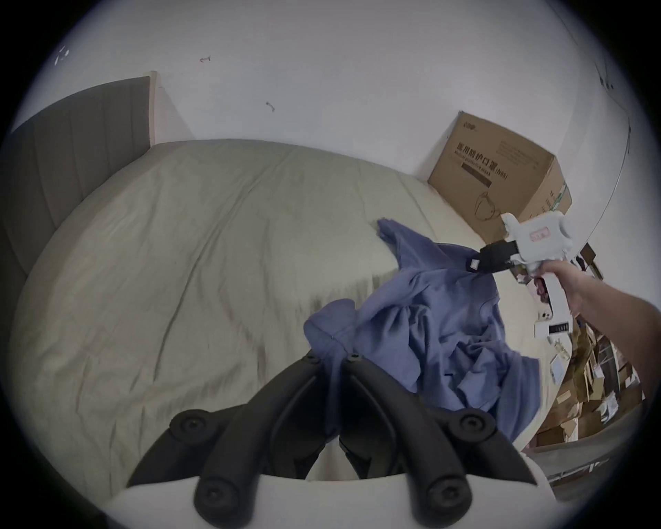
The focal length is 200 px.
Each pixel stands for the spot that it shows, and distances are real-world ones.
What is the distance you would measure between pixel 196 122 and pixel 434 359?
44.34 inches

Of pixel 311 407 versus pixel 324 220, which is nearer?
pixel 311 407

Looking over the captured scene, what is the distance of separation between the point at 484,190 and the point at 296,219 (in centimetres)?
84.7

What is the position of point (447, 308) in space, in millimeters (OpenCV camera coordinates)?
(179, 65, 262)

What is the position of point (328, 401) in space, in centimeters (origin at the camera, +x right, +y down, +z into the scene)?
(-0.1, 7.1, 8.7)

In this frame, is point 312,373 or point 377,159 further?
point 377,159

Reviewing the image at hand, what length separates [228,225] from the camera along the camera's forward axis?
30.8 centimetres

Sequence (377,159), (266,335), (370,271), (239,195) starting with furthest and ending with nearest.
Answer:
1. (377,159)
2. (239,195)
3. (370,271)
4. (266,335)

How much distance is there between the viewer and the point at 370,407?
0.202ft

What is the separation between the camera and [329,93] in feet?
2.085

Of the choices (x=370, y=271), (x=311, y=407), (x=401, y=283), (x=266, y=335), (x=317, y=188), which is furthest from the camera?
(x=317, y=188)

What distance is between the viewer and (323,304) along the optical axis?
0.839ft

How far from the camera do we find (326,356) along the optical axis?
0.097m

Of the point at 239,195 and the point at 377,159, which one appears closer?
the point at 239,195

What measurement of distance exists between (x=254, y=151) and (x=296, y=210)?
0.427 m

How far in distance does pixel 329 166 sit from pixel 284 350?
649 mm

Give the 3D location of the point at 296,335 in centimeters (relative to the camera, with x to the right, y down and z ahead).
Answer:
(-3.9, 8.2, 21.6)

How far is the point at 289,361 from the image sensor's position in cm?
19.3

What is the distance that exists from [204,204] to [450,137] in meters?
1.205

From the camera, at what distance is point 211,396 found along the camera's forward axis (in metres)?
0.140

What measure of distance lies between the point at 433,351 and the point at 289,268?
0.737ft

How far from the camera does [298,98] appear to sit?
63.6 centimetres

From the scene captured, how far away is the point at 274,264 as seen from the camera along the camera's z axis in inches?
10.98
